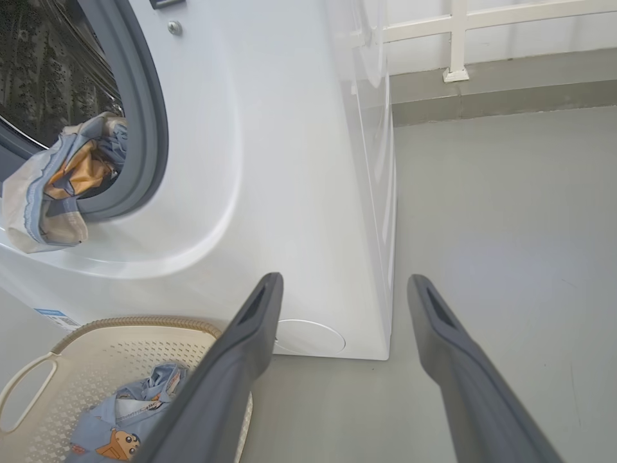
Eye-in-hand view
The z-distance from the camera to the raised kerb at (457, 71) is 0.806 m.
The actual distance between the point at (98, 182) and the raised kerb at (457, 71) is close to 0.859 m.
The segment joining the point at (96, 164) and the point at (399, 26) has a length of 0.769 m.
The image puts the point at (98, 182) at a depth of 0.335 m.
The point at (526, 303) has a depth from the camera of 0.431 m.
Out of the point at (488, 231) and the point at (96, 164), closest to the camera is the point at (96, 164).
